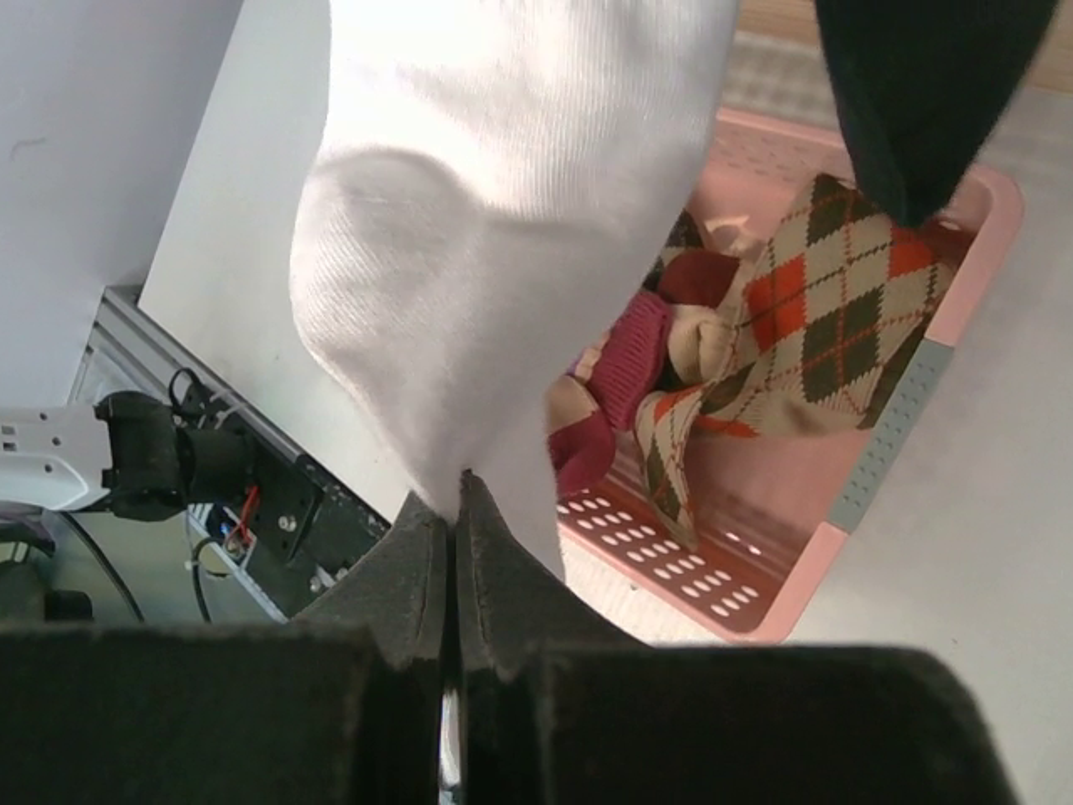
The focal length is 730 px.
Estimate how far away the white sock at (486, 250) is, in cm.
14.3
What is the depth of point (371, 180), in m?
0.133
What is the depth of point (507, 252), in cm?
13.2
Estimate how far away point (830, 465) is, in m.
0.359
